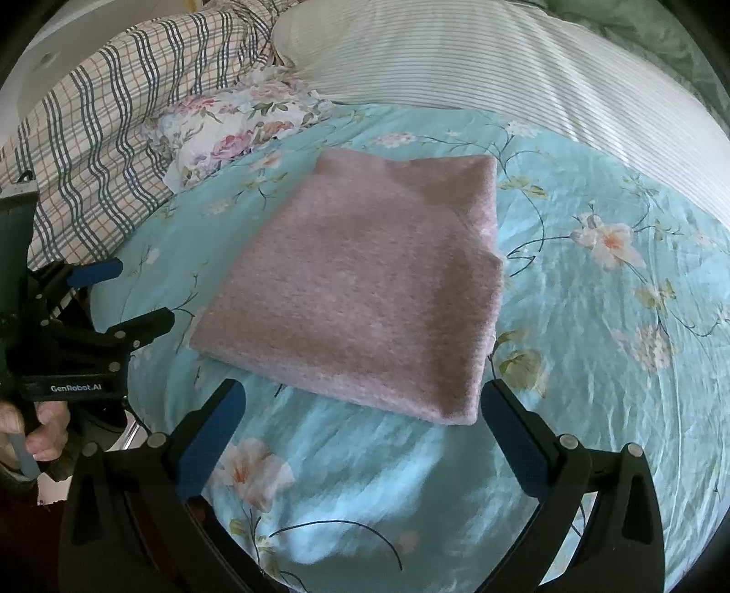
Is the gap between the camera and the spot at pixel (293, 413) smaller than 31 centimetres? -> Yes
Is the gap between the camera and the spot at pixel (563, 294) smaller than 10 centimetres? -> No
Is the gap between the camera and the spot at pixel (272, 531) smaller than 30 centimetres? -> Yes
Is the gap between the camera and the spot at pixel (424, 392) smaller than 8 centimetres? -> No
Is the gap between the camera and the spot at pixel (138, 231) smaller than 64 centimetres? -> Yes
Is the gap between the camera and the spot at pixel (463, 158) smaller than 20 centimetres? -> No
